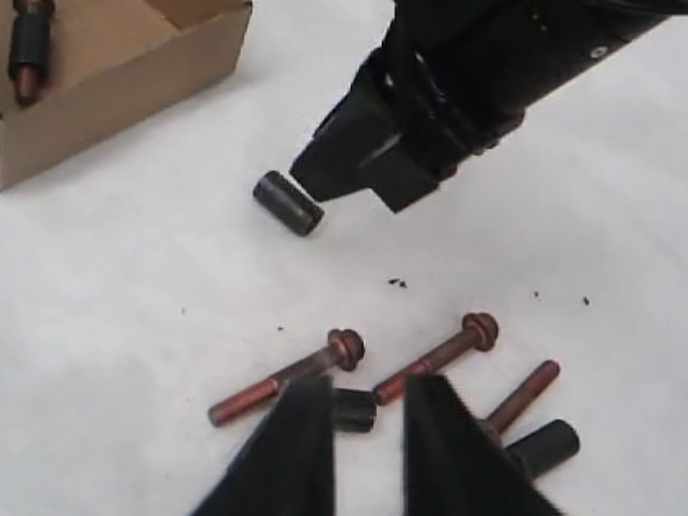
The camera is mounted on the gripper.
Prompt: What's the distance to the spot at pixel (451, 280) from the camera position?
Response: 418 mm

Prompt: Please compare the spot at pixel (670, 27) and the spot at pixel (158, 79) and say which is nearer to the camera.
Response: the spot at pixel (158, 79)

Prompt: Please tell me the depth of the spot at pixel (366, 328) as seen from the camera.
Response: 385 mm

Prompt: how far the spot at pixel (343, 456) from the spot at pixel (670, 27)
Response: 469 mm

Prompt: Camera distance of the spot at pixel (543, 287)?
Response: 435 mm

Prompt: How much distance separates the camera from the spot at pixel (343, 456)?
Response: 346 mm

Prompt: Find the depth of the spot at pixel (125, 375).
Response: 336 mm

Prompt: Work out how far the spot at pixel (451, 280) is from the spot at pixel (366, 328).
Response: 59 mm

